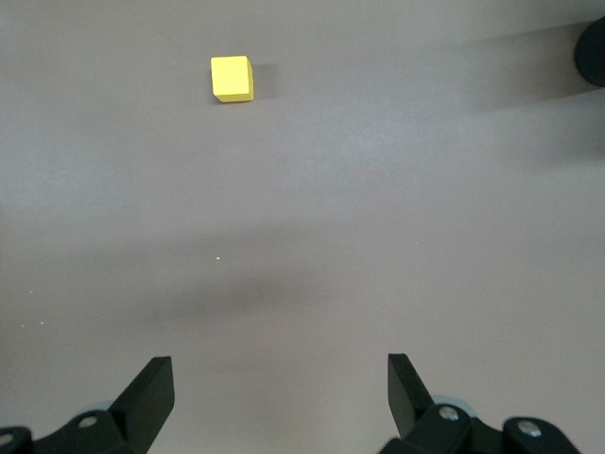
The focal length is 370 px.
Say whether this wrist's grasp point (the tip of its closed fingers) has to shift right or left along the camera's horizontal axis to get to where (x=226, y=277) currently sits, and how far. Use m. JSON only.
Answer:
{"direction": "left", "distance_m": 0.112}

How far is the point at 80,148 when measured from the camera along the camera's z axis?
1.803 feet

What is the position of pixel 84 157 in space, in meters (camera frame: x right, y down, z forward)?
(-0.335, -0.108, 0.551)

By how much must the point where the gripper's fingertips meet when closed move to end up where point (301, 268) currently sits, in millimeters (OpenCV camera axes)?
(5, 2, 405)

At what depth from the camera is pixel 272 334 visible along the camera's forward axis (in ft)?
1.92

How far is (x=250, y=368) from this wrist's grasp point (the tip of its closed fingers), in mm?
467

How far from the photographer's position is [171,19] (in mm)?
524

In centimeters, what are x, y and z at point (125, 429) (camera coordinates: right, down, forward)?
(-5.6, 6.2, 11.2)

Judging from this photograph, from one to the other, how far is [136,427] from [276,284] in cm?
45.6

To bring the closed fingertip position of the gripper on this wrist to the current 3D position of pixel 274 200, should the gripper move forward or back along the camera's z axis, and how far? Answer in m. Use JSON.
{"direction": "forward", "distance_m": 0.392}

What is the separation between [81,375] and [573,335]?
0.80 meters

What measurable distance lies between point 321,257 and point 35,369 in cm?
51.0

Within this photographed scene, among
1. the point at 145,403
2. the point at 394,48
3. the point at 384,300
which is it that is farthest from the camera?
the point at 384,300

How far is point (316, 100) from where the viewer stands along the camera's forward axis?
1.756 feet

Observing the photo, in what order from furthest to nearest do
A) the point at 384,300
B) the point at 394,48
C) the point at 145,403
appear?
the point at 384,300 → the point at 394,48 → the point at 145,403

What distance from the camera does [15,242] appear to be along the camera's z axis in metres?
0.57

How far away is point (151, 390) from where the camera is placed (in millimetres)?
129

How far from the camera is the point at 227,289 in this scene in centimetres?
57.6

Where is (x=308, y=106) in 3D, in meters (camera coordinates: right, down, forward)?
(0.005, -0.179, 0.536)

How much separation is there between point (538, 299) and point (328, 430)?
39.9 cm

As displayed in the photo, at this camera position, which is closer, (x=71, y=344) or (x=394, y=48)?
(x=394, y=48)

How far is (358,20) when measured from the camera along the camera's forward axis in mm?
519

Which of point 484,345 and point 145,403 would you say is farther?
point 484,345

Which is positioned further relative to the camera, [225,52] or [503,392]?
[503,392]

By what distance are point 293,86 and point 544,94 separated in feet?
1.20

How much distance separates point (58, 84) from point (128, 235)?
0.798ft

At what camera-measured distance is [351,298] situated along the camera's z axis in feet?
1.88
